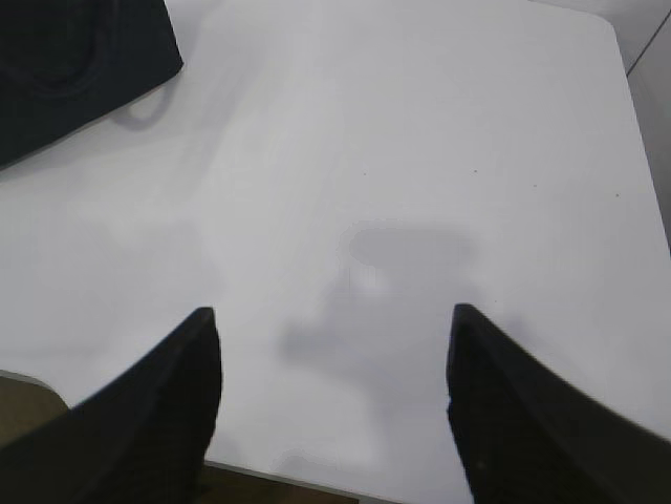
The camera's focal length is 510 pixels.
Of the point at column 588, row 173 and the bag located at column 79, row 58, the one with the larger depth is the point at column 588, row 173.
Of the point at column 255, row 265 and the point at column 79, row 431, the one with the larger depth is the point at column 255, row 265.
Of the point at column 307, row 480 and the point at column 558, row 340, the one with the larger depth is the point at column 558, row 340.
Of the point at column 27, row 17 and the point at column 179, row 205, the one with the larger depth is the point at column 179, row 205.
